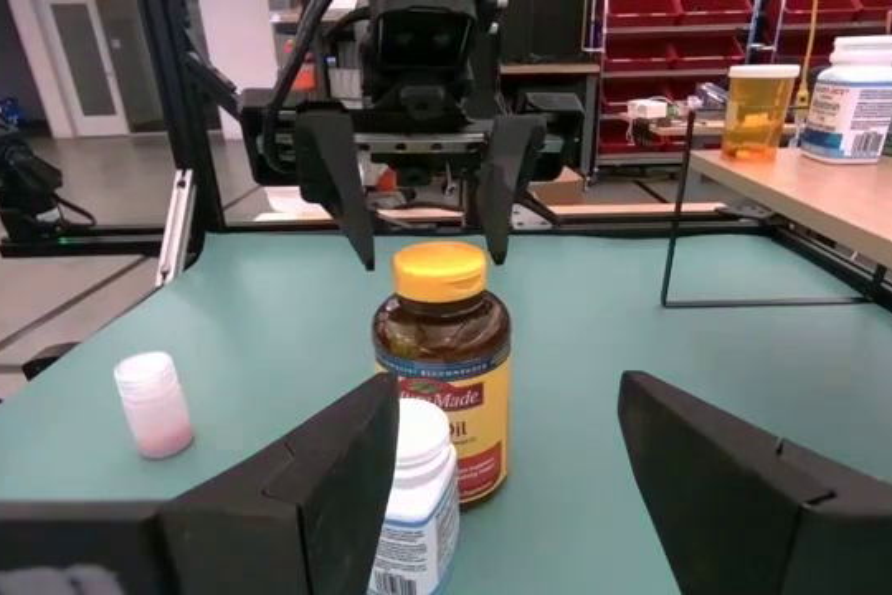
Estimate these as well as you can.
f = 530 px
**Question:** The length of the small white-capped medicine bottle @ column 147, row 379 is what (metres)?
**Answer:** about 0.066 metres

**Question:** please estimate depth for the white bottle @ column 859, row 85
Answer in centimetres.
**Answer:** about 34.4 centimetres

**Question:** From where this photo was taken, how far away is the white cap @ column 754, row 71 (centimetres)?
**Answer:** about 37.8 centimetres

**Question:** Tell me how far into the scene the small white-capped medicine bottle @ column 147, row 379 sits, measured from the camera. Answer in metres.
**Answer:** about 0.316 metres

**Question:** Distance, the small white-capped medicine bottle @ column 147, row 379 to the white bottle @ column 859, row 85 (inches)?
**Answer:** about 19.2 inches

